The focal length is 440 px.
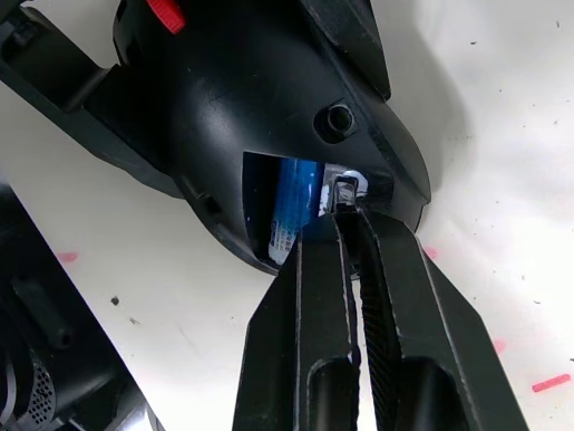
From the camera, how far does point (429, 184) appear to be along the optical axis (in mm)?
121

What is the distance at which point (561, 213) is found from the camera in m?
0.13

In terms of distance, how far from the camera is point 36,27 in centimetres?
11.3

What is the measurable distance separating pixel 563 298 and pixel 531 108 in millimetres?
59

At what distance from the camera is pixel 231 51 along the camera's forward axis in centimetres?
10.7

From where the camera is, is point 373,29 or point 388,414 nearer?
point 388,414

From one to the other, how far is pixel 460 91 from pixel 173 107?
8.2cm

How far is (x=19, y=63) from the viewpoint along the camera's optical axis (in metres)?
0.11

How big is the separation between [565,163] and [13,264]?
1.061ft

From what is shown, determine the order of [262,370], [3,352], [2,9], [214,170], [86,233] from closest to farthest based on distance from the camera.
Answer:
[262,370] → [2,9] → [214,170] → [86,233] → [3,352]

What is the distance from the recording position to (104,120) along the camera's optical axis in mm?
117

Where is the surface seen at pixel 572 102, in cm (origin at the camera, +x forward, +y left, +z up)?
(11.8, -8.0, 3.2)

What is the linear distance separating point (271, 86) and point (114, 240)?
0.10 m

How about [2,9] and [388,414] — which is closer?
[388,414]

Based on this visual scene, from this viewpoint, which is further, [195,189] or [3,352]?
[3,352]

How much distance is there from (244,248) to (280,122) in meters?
0.04

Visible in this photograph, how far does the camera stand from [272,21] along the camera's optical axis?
0.338 ft

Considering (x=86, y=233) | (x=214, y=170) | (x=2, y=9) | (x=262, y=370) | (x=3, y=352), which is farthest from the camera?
(x=3, y=352)

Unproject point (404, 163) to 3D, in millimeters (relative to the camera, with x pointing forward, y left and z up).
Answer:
(108, -29, 13)

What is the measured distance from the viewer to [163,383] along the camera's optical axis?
181mm

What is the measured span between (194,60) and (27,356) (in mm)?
270

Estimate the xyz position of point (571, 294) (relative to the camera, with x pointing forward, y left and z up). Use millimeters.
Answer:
(131, -87, -24)

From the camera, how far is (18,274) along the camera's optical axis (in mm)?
299
